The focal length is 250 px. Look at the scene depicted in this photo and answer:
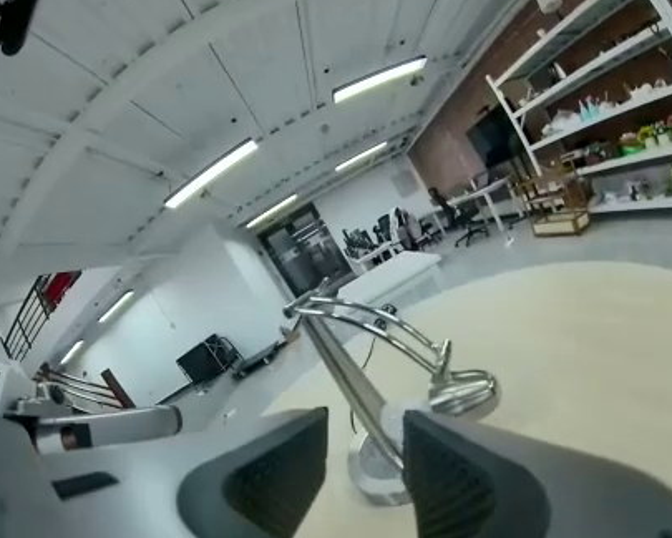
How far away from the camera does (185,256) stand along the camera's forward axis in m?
4.542

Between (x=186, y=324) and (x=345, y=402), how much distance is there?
5100 mm

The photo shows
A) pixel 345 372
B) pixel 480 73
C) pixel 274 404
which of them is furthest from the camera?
pixel 480 73

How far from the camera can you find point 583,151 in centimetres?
175.8

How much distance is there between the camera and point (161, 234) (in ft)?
12.756

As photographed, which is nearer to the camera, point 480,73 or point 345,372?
point 345,372

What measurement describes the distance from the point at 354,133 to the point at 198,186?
3.275 metres

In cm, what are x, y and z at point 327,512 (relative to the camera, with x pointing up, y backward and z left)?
(-32.4, -24.7, 2.1)

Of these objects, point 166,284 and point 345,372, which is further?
point 166,284

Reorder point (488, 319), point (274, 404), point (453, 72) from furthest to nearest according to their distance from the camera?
point (453, 72), point (274, 404), point (488, 319)

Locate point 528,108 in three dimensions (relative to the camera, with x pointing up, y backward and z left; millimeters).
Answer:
(1824, -2015, -2034)

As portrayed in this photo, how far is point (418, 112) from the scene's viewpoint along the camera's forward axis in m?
4.878

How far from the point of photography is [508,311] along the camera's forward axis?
0.442 metres

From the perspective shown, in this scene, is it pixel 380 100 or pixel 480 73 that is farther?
pixel 380 100

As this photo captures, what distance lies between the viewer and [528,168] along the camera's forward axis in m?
2.850

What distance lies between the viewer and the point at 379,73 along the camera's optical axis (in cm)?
242.8

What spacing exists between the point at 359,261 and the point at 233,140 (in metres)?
2.417

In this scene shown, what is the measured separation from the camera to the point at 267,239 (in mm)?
5177

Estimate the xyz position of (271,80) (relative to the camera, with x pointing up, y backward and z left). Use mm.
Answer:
(1973, -2296, 716)

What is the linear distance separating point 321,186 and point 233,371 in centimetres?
401.5

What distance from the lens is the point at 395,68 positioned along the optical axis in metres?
2.420

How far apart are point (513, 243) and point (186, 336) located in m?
5.861

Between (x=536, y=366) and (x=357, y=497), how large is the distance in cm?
31.3
